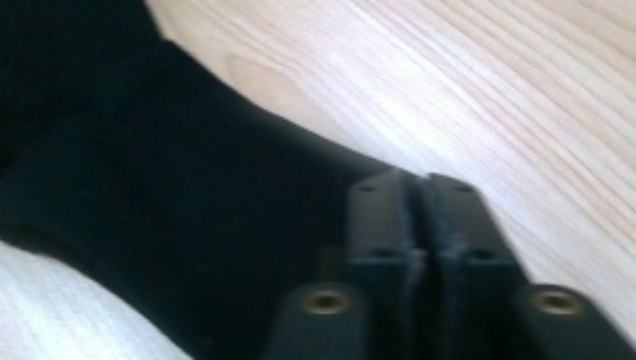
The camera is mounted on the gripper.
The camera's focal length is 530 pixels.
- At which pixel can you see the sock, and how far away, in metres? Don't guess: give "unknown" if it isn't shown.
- (x=120, y=176), 0.19 m
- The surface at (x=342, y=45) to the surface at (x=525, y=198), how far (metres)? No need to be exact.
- 0.09 m.
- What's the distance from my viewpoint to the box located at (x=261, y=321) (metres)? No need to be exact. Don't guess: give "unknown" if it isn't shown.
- unknown
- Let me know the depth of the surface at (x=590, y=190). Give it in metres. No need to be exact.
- 0.17 m.
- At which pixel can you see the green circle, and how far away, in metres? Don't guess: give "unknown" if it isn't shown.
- unknown
